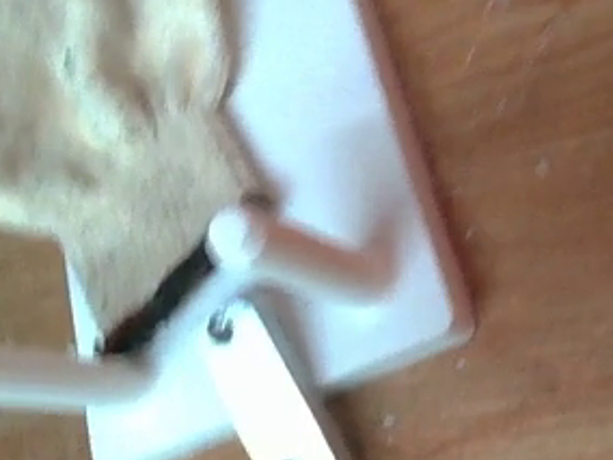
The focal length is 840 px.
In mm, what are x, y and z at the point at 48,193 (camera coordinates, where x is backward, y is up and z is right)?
(-266, 11, -77)

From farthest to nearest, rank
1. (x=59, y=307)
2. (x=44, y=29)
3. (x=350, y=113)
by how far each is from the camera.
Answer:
(x=59, y=307) → (x=44, y=29) → (x=350, y=113)

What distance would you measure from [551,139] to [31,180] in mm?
155

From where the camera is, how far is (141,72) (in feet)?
0.870

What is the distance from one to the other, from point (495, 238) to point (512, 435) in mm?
51

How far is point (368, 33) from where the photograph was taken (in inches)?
9.44

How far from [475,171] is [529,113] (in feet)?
0.071

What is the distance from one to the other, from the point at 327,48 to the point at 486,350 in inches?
3.86

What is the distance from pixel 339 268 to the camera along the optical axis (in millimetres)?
198

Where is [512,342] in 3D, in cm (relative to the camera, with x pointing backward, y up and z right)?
(-21.0, -2.9, 5.3)

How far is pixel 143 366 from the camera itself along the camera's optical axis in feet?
0.822

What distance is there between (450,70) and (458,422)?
99 millimetres

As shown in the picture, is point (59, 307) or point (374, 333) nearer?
point (374, 333)

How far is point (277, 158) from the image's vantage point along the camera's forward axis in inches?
9.62

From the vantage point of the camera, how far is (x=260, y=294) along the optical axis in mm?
235

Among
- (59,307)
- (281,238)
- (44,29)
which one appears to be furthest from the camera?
(59,307)

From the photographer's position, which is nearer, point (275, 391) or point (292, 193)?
point (275, 391)

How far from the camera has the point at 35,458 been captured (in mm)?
289

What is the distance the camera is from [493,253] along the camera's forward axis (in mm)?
219

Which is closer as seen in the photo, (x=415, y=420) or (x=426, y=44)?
(x=415, y=420)

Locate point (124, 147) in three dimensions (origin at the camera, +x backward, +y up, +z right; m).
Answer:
(-0.263, 0.025, -0.054)

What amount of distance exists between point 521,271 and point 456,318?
2.2 cm

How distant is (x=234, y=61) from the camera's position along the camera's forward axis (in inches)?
10.31
